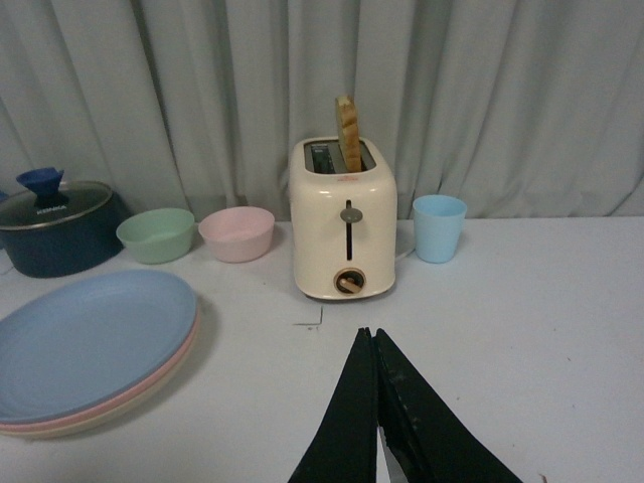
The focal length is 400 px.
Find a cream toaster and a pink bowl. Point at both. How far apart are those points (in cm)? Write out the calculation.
Cream toaster: pixel (343, 210), depth ≈ 43.8 cm
Pink bowl: pixel (249, 226), depth ≈ 66.8 cm
Difference across the image ≈ 14.5 cm
Depth difference = 66.8 − 43.8 = 23.0 cm
Straight-line distance = √(difference across the image² + depth difference²) = √(14.5² + 23.0²) = 27.2 cm
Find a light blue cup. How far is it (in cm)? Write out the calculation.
Pixel: (437, 246)
Edge pixels: (439, 195), (439, 263)
Size in pixels = 263 − 195 = 68 px
Actual size ≈ 10.3 cm
Distance from the camera = focal length × actual size ÷ size in pixels = 400 × 10.3 ÷ 68 = 60.6 cm
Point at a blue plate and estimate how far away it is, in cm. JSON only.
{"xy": [82, 344], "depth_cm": 45.9}
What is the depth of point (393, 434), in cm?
7.0
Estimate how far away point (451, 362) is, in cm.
43.1
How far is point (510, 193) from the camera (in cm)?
67.7
